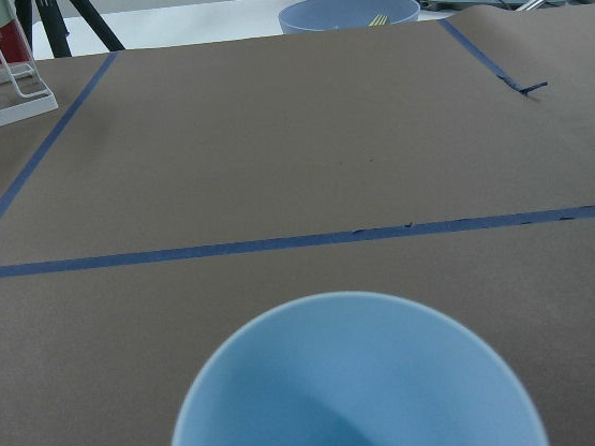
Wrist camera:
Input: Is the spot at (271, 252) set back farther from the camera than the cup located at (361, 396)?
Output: Yes
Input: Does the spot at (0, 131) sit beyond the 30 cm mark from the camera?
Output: Yes
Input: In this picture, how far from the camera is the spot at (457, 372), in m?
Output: Roughly 0.141 m
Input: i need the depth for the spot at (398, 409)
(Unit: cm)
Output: Roughly 15.1 cm
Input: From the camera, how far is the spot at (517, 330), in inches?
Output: Roughly 8.9 in
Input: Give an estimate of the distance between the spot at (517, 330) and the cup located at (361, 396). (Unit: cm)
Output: Roughly 10.8 cm
